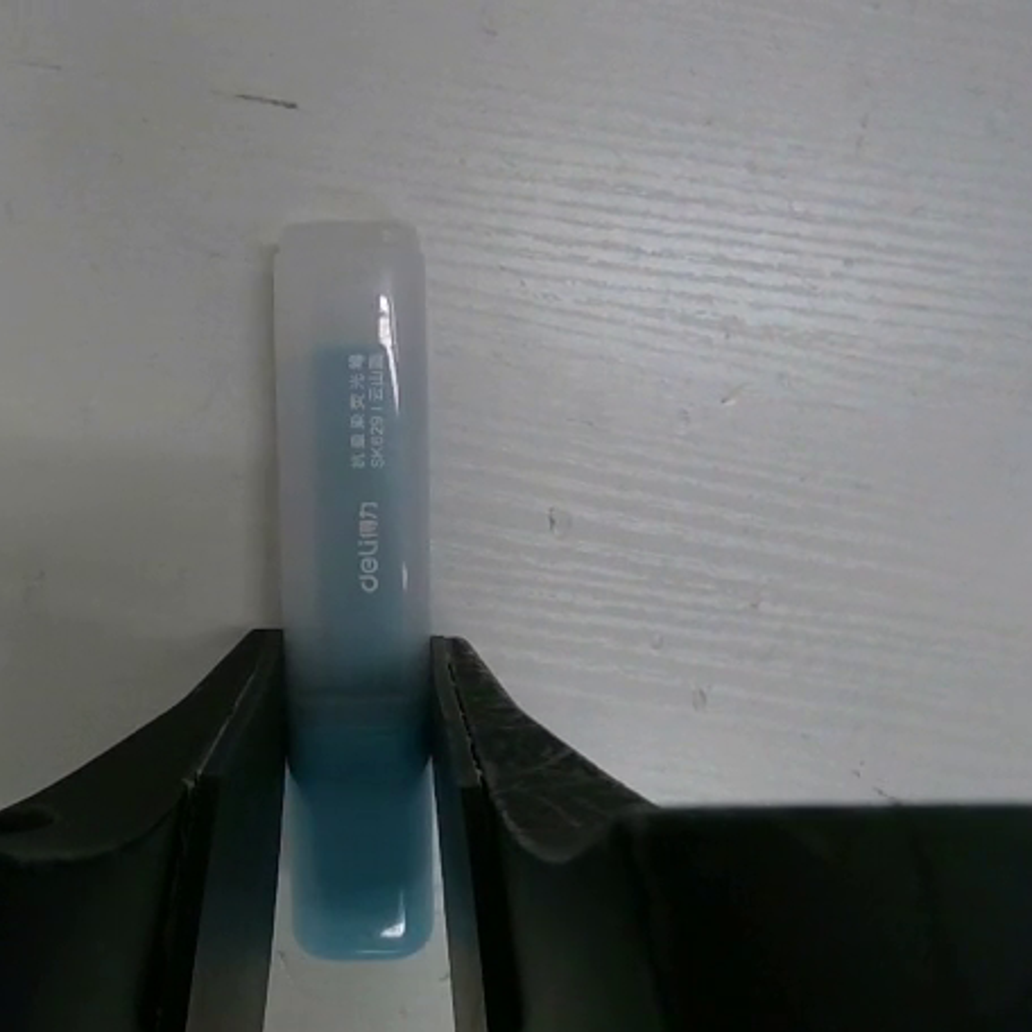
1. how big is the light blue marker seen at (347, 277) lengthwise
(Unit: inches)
roughly 4.6 in
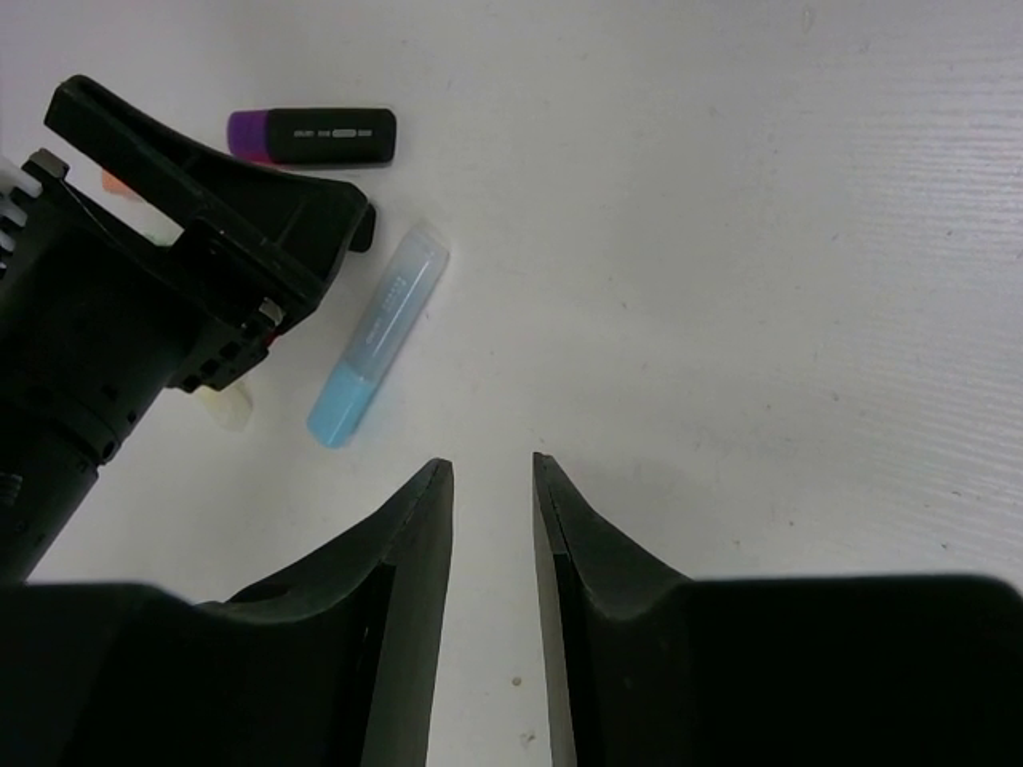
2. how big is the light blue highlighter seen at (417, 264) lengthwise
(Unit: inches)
roughly 4.6 in
